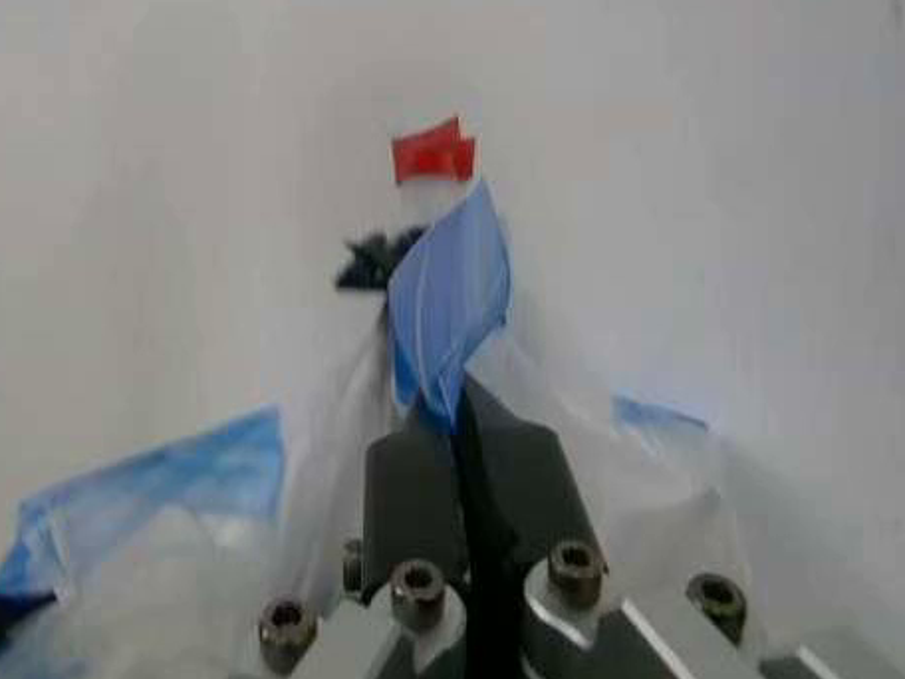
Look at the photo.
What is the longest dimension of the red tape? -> 0.061 meters
